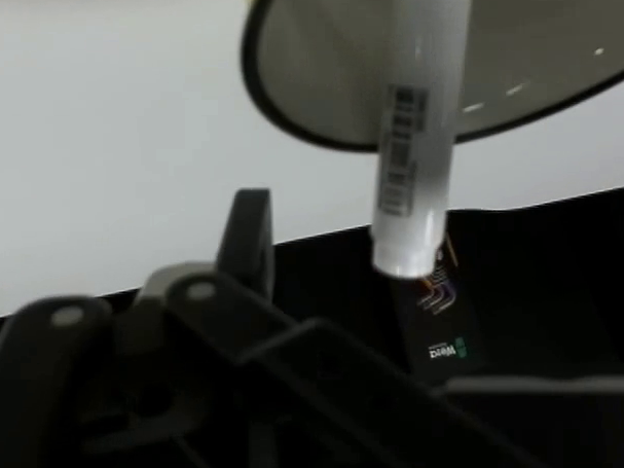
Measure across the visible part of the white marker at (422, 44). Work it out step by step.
Physical size: about 1.4 cm
Endpoints: (391, 41), (464, 49)
Size in the image = sqrt((464 - 391)^2 + (49 - 41)^2) = 73 px
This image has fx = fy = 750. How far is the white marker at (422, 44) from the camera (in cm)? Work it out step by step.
Depth = focal length * physical size / size in the image = 750 * 1.4 / 73 = 14.4 cm
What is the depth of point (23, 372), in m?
0.10
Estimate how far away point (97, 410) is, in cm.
11.0
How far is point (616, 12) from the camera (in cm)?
15.2
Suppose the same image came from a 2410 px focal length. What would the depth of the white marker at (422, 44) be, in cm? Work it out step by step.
Depth = focal length * physical size / size in the image = 2410 * 1.4 / 73 = 46.2 cm
